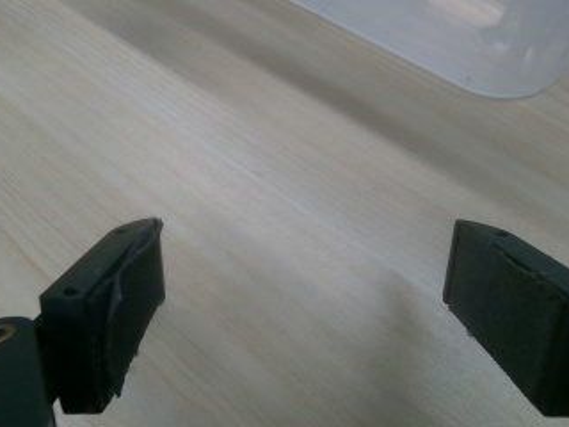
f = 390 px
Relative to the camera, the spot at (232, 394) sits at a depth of 11cm.
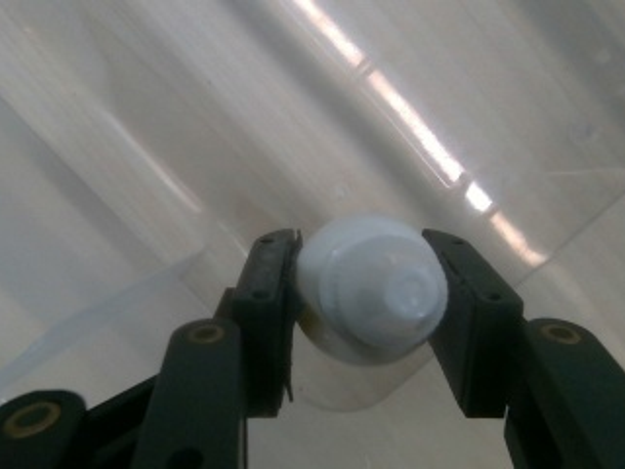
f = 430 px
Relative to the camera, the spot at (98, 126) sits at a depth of 16cm.
